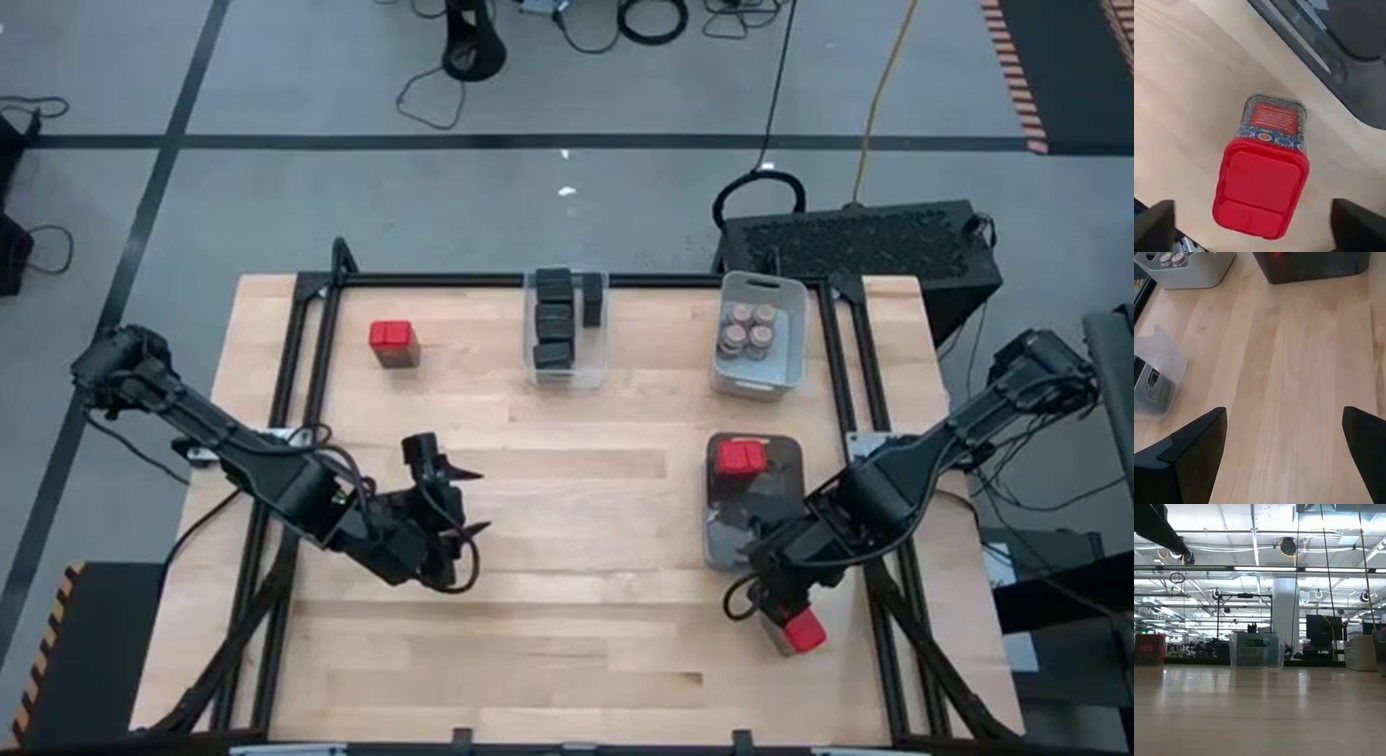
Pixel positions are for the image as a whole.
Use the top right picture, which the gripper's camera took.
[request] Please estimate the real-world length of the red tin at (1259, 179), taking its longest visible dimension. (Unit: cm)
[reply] 9.9
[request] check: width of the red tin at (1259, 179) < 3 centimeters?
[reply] no
